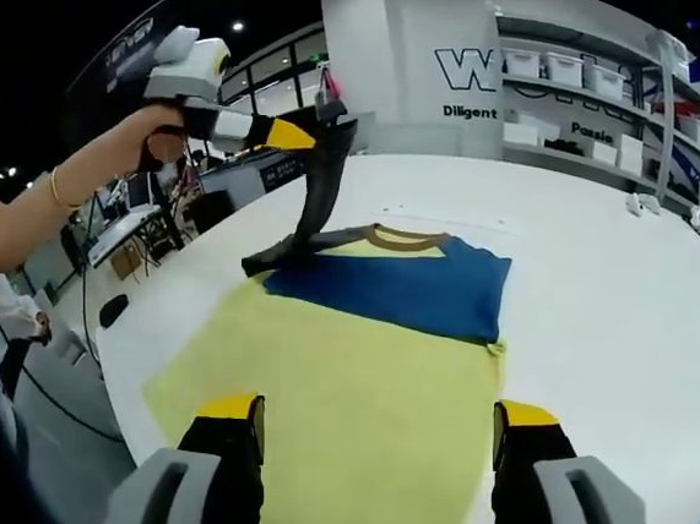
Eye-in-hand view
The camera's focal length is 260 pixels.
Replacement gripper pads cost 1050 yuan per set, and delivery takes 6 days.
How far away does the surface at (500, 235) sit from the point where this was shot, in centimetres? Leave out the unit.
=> 37.2
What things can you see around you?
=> a shirt, a table, grippers, a person's arm, shelves with bins
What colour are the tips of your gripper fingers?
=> yellow and black
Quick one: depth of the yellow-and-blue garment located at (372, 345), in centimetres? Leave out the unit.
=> 24.2
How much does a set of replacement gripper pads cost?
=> A set of replacement gripper pads costs 1050 yuan.
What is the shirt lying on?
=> a white table
